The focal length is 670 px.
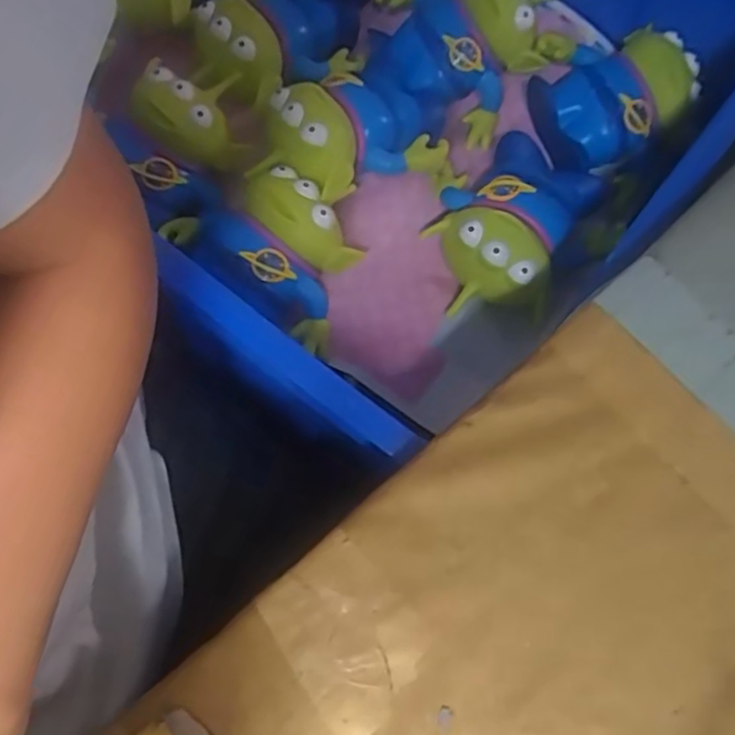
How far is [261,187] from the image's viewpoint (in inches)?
19.86

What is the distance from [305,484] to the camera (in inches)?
16.93

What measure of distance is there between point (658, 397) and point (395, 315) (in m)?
0.234

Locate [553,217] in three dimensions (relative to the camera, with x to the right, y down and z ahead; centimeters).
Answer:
(14.8, -11.9, 53.4)

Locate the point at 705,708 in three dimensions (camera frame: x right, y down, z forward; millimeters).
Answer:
(145, 147, 290)

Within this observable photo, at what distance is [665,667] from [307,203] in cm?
36.3

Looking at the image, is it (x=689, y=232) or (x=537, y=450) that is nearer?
(x=537, y=450)

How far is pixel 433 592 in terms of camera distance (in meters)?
0.303

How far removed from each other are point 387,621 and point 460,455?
0.272 ft

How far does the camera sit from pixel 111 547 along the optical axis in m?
0.335

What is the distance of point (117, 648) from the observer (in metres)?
0.347

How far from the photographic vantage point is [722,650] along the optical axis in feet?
0.984

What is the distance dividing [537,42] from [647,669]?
514 mm

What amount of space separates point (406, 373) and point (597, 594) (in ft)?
0.766

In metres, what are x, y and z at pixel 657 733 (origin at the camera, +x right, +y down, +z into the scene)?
(0.123, 0.156, 0.286)

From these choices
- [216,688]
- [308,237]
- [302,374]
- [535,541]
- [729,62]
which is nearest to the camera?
[216,688]

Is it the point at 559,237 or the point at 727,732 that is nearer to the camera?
the point at 727,732

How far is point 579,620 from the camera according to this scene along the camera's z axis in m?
0.303

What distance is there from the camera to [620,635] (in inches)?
11.86

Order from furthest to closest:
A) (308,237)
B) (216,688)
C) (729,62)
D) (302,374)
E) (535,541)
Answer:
(729,62)
(308,237)
(302,374)
(535,541)
(216,688)

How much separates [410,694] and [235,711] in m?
0.074

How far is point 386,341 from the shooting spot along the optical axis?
0.522m

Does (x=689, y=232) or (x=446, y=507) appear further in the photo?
(x=689, y=232)
